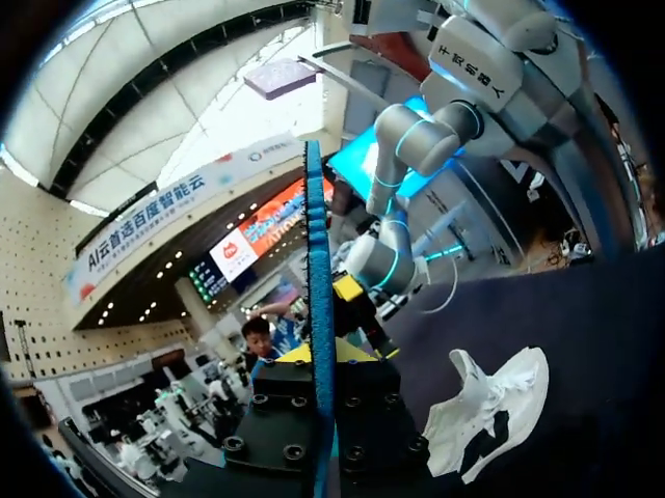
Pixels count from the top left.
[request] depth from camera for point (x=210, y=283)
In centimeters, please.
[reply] around 606.4 cm
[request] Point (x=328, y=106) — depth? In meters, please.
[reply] around 4.289 m
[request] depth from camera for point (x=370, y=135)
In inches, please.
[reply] around 60.3 in
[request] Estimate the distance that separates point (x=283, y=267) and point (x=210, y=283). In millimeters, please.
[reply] around 2412 mm
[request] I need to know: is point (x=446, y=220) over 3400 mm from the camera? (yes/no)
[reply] no
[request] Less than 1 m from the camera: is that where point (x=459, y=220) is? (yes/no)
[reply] no
